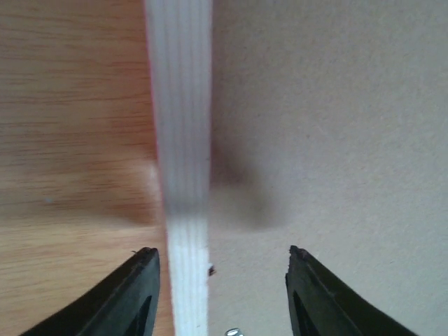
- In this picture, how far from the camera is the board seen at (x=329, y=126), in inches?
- 4 inches
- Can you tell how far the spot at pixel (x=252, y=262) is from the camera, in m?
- 0.12 metres
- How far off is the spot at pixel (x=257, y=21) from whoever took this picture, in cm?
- 8 centimetres
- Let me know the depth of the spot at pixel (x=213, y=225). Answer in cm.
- 11 centimetres
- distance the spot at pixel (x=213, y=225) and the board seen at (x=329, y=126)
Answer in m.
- 0.06 metres
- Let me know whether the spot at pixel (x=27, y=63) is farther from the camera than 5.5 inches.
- No
